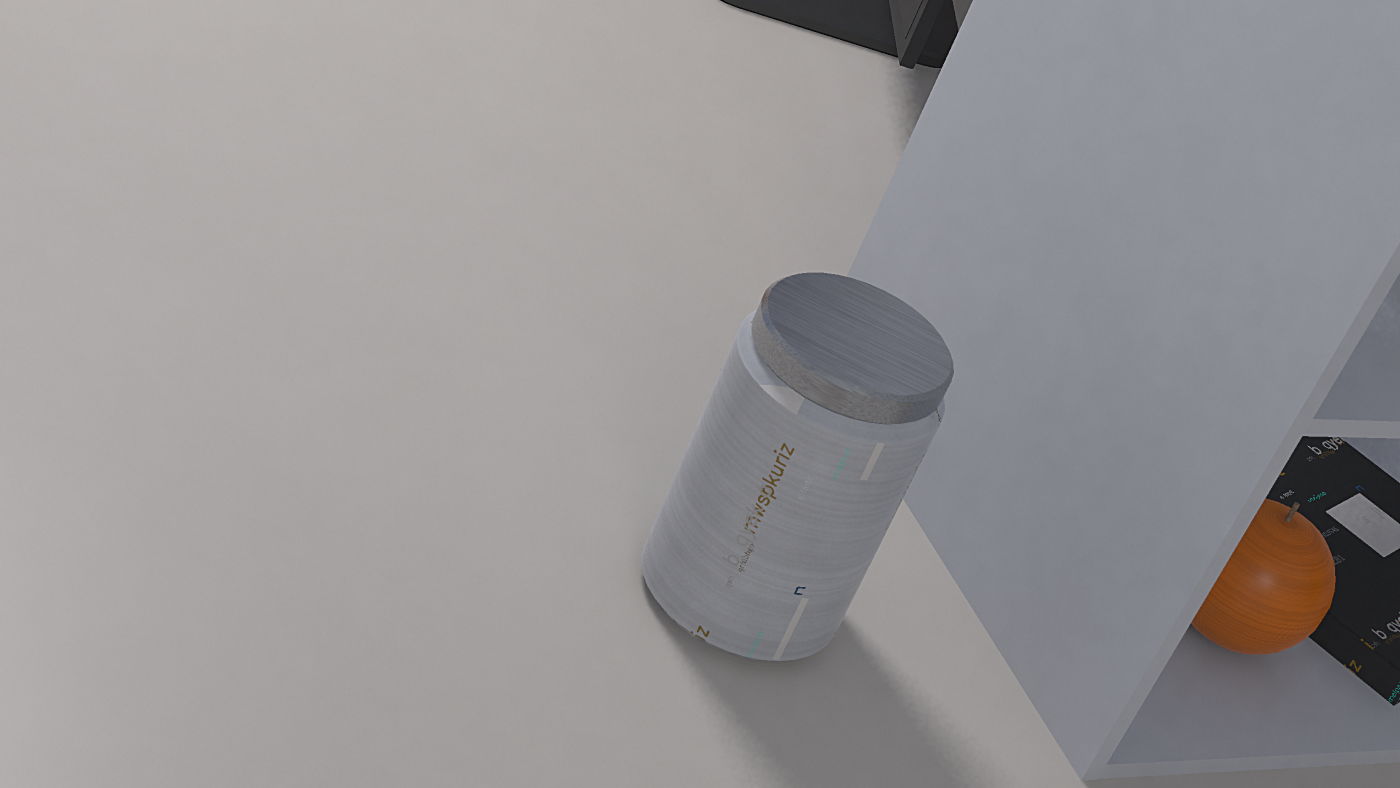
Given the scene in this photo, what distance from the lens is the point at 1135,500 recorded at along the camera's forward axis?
1107 millimetres

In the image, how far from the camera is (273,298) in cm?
120.8

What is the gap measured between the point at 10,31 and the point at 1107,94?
53.9cm

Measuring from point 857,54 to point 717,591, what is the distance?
0.593m

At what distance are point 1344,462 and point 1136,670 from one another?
1.034ft

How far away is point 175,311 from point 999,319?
361 millimetres

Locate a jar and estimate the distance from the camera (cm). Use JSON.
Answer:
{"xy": [797, 466], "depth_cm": 105.8}

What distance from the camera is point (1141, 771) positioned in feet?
3.762

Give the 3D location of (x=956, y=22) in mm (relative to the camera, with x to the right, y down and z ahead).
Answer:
(159, -231, 1674)

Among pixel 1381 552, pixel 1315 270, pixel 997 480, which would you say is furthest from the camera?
pixel 1381 552

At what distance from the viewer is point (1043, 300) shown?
1.164 metres

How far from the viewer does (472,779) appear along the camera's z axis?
1.008m

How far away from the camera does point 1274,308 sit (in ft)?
3.402

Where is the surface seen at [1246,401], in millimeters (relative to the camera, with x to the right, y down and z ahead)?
(213, 3, 1049)

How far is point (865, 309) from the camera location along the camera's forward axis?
1088mm

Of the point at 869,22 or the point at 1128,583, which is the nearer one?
the point at 1128,583

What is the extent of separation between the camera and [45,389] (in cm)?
110.3

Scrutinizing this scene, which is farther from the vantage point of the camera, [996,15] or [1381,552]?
[1381,552]
